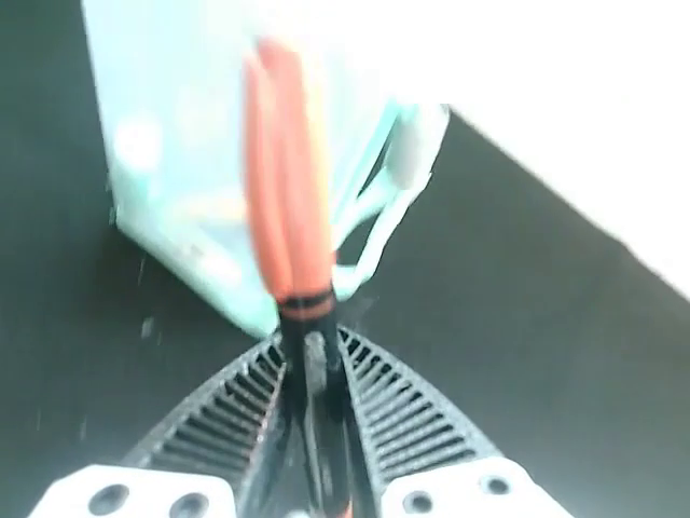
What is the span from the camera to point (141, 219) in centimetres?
28.0

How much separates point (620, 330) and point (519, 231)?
0.393ft

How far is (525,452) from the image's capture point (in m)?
0.334

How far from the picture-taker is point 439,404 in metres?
0.099

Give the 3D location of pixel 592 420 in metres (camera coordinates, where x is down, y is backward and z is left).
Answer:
(0.121, -0.368, -0.177)

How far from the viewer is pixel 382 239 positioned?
0.377 metres

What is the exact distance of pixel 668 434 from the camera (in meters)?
0.386

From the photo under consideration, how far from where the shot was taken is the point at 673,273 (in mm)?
454

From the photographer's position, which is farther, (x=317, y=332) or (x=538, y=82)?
(x=538, y=82)

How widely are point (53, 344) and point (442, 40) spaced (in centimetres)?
38.6

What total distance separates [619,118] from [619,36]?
0.214ft

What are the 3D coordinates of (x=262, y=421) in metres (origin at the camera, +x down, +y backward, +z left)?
(0.032, -0.097, 0.019)

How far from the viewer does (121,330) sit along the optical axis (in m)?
0.278

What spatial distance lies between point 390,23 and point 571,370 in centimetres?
34.5

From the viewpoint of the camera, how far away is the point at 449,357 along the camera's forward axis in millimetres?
350

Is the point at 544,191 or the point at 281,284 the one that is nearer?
the point at 281,284

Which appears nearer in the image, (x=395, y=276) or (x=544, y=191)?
(x=395, y=276)

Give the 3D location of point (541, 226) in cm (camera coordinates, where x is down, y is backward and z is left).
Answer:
(-3.0, -44.5, -16.9)

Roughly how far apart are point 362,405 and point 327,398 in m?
0.016

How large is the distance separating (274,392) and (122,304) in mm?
215

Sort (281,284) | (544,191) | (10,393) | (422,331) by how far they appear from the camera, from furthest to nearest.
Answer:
1. (544,191)
2. (422,331)
3. (10,393)
4. (281,284)

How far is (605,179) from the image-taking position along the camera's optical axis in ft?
1.430

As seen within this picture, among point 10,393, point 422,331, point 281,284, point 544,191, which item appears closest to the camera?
point 281,284
